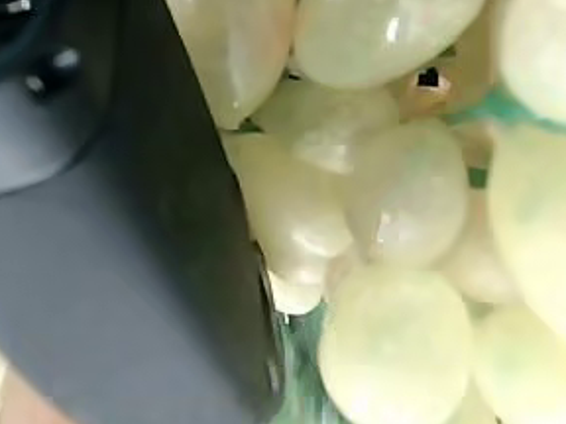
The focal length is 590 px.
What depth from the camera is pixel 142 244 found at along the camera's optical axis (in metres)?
0.064

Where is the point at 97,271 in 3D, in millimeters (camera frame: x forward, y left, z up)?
(64, 20, -6)

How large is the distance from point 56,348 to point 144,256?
0.019 meters

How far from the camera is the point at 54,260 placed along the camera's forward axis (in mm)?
62

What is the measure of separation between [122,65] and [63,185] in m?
0.013

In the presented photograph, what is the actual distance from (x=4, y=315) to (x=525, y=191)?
0.238 feet

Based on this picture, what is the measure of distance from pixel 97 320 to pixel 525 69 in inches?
2.67

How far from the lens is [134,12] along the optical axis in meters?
0.059

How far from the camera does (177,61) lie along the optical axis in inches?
2.81

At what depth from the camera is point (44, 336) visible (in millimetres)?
72

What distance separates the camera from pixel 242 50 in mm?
90

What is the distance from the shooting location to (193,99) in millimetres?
77

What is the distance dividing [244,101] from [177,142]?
28 millimetres

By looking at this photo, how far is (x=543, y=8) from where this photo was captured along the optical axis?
8.1cm

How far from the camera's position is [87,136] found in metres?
0.054

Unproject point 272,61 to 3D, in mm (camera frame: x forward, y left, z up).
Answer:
(92, 2, 24)

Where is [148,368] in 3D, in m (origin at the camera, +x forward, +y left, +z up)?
(0.080, 0.018, -0.020)
